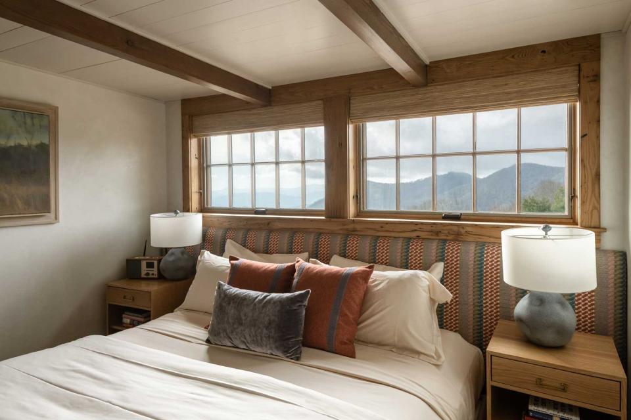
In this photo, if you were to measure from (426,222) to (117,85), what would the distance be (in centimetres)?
264

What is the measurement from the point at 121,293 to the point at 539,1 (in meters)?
3.28

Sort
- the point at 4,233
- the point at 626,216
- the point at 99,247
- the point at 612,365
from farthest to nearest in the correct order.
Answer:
the point at 99,247 > the point at 4,233 > the point at 626,216 > the point at 612,365

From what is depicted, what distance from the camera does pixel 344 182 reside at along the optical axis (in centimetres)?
295

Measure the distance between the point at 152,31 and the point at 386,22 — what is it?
1.25 metres

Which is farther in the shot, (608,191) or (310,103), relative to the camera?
(310,103)

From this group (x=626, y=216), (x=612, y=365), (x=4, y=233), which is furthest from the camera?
(x=4, y=233)

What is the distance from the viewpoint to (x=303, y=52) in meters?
2.48

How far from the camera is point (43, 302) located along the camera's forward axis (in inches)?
113

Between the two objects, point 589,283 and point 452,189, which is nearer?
point 589,283

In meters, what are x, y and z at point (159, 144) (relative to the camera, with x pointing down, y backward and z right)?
(-0.61, -3.73, -1.46)

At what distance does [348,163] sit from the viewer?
2930 millimetres

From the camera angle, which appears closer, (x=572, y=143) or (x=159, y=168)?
(x=572, y=143)

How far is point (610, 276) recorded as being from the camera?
2109 millimetres

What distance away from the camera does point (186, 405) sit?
1441 millimetres

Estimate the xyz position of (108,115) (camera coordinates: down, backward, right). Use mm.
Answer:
(-774, -3275, -1697)

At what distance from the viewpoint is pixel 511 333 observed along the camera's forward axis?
6.86 feet

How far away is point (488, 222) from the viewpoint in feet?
8.26

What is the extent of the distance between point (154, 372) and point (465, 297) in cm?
176

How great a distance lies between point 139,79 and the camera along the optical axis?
10.0 ft

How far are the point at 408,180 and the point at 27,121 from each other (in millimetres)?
2656

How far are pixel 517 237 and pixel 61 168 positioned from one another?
305cm

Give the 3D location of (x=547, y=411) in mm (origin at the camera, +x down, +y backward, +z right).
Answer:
(929, -1835, 1068)
